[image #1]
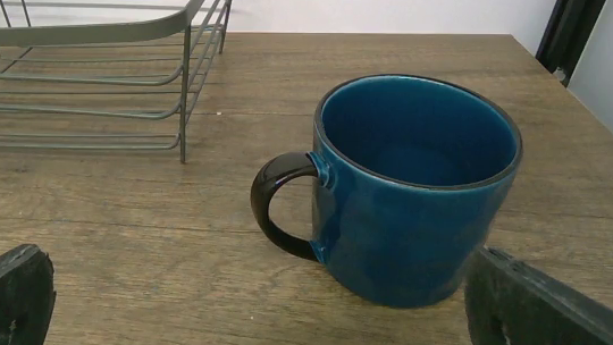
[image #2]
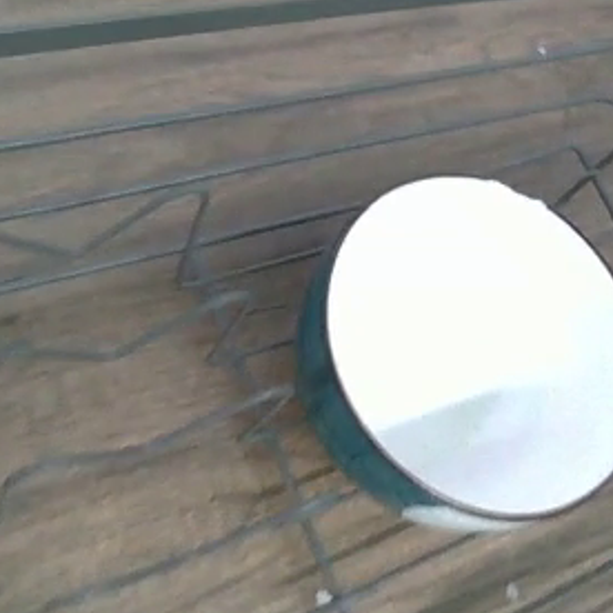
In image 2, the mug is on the right.
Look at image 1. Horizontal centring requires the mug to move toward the left.
